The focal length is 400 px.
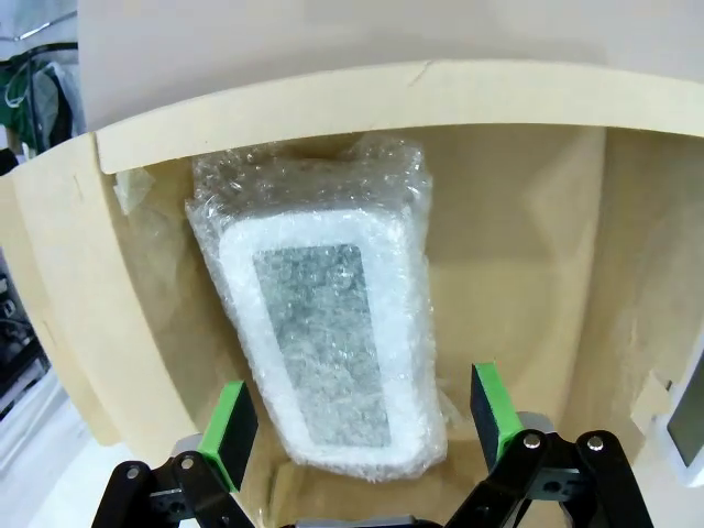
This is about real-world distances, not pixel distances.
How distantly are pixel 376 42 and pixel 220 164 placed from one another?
82 mm

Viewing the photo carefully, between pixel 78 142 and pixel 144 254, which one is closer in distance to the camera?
pixel 78 142

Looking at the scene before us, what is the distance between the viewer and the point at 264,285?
14.3 centimetres

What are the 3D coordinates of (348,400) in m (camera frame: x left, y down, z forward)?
(0.003, 0.056, 0.165)

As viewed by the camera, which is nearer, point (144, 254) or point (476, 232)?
point (144, 254)

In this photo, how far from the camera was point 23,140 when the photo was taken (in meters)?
0.970

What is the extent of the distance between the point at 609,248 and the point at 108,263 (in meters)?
0.210

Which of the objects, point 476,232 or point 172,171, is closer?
point 172,171

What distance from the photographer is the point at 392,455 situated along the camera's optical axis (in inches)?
7.06

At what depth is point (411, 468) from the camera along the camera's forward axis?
0.186 m

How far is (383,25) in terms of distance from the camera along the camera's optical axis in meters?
0.146

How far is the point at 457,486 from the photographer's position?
226mm

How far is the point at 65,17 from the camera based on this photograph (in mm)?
928

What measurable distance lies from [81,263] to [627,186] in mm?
227

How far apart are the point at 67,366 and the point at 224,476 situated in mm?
230

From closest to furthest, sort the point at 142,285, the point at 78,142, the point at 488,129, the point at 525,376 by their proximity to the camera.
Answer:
the point at 78,142
the point at 142,285
the point at 488,129
the point at 525,376

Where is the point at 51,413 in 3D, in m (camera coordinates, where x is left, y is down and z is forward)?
(1.133, 0.532, 1.112)

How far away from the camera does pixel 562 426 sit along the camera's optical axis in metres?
0.226

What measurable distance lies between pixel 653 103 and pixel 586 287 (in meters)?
0.139

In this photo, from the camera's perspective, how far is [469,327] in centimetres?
20.7

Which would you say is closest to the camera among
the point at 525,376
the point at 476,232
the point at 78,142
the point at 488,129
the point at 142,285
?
the point at 78,142

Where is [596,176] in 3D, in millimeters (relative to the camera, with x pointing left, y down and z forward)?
(-113, -44, 160)

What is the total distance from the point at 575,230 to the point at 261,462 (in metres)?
0.206
